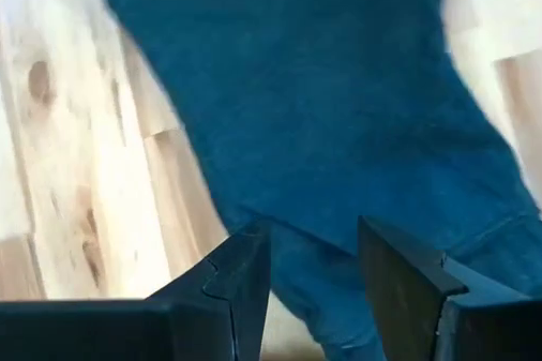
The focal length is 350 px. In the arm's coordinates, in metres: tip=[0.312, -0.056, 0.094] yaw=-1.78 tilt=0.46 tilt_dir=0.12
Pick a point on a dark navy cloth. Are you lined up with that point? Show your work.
Dark navy cloth: at (340, 131)
Spot straight below the gripper: (327, 214)
Offset right in the picture ≈ 0.008 m
Offset up in the picture ≈ 0.049 m
Picture right, in the arm's axes = (cos(yaw), sin(yaw)) = (cos(-1.78), sin(-1.78)) = (-0.208, -0.978)
Picture up, in the arm's axes = (-sin(yaw), cos(yaw)) = (0.978, -0.208)
Move = offset right * picture right + offset up * picture up = 0.008 * (-0.208, -0.978) + 0.049 * (0.978, -0.208) = (0.046, -0.018) m
Goal = tip + move = (0.312, -0.056) + (0.046, -0.018) = (0.358, -0.074) m
Length of the move = sqrt(0.046^2 + (-0.018)^2) = 0.049 m
Lined up (within 0.02 m)? 0.049 >= 0.02, so no
